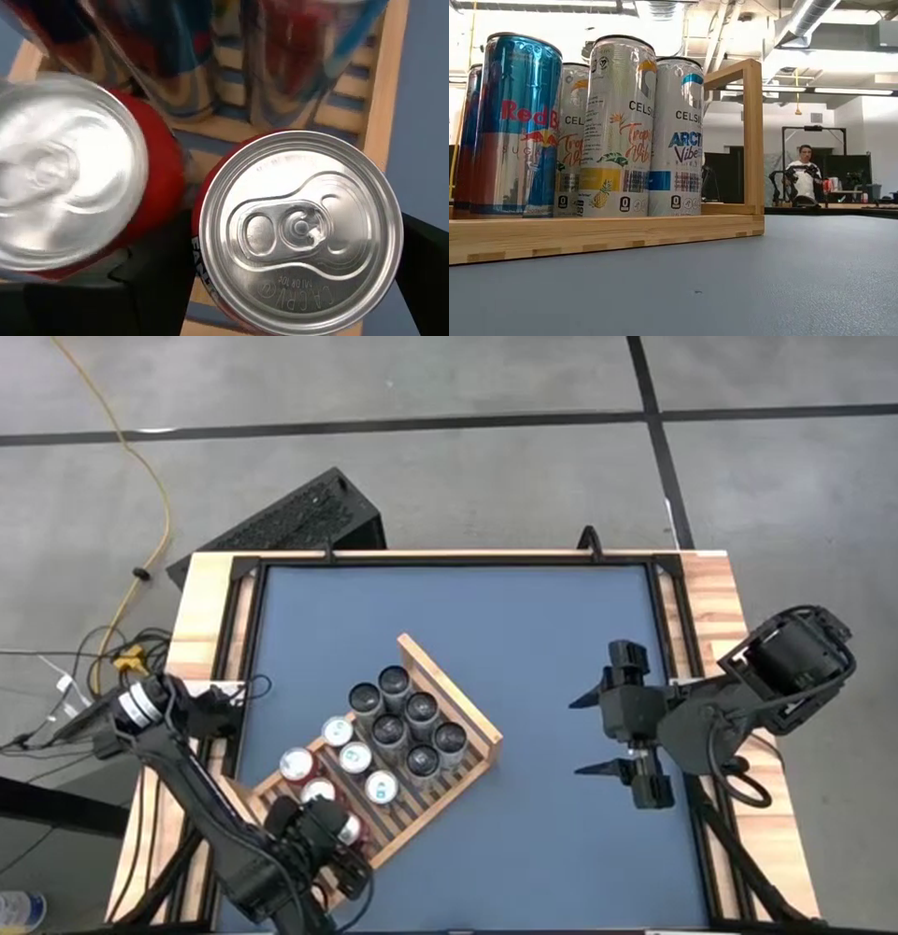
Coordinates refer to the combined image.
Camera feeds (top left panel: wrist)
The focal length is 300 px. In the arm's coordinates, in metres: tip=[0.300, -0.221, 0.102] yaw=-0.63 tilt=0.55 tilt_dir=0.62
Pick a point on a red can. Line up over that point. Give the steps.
Red can: at (300, 229)
Spot straight below the gripper: (292, 223)
Error right in the image ≈ -0.005 m (measured parallel to the ground, though from here the point appears right of the landing spot)
Error up in the image ≈ -0.001 m
Image right, in the arm's axes = (cos(yaw), sin(yaw)) = (cos(-0.63), sin(-0.63)) = (0.808, -0.589)
Image up, in the arm's axes = (-sin(yaw), cos(yaw)) = (0.589, 0.808)
Move = error right × image right + error up × image up = -0.005 × (0.808, -0.589) + (-0.001) × (0.589, 0.808) = (-0.005, 0.002) m
New position = tip + move = (0.300, -0.221) + (-0.005, 0.002) = (0.295, -0.219) m
Distance to move = √((-0.005)² + 0.002²) = 0.005 m
Already lined up (within 0.02 m)? 0.005 < 0.02, so yes
